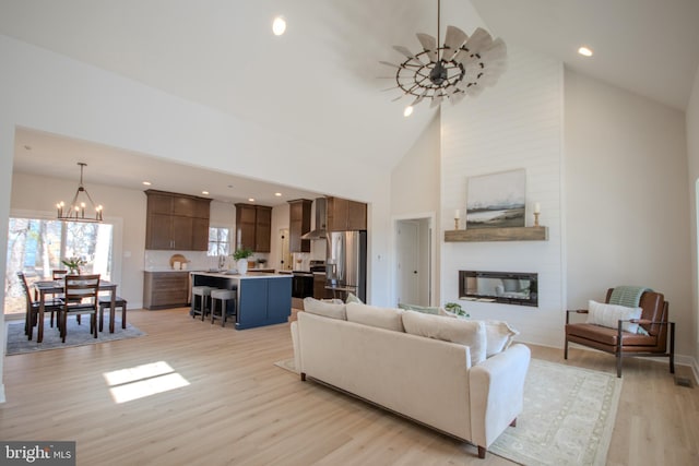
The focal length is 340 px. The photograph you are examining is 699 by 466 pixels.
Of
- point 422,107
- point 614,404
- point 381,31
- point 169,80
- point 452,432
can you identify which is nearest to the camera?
point 452,432

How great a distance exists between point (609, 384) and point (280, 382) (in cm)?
333

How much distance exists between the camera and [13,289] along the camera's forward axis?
6.57 metres

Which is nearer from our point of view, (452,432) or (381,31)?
(452,432)

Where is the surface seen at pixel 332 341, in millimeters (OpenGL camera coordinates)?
(-154, -985, -3082)

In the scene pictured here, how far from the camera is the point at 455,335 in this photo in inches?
92.4

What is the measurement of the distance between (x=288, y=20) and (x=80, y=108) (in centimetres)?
228

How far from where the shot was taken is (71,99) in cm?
314

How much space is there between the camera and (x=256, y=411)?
9.02 ft

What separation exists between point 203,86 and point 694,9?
14.5ft

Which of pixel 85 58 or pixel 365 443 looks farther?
pixel 85 58

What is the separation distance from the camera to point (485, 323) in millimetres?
2467

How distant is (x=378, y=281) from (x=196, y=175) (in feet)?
13.3

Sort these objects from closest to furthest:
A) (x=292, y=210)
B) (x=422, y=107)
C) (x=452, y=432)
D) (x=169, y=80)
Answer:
(x=452, y=432)
(x=169, y=80)
(x=422, y=107)
(x=292, y=210)

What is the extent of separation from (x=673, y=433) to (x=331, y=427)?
2531 mm

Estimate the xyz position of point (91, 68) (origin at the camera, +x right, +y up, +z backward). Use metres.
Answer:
(-2.49, 1.59, -3.26)

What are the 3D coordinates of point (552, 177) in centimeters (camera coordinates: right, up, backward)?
(298, 82, -497)

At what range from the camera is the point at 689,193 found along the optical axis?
4.09 m

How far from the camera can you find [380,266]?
6859 millimetres

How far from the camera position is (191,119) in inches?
157

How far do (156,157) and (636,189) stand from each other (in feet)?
19.6

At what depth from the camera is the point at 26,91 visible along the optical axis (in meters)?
2.91
